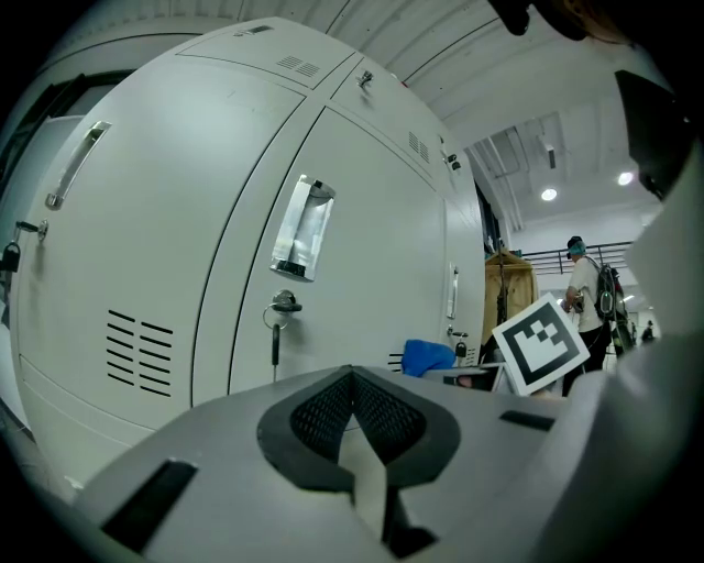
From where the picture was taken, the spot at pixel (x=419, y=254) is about 0.247 metres away.
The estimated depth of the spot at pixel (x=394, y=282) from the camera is 0.212 metres.
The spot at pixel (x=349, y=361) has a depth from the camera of 0.169 metres.
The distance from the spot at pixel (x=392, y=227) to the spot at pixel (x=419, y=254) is 0.067 metres.
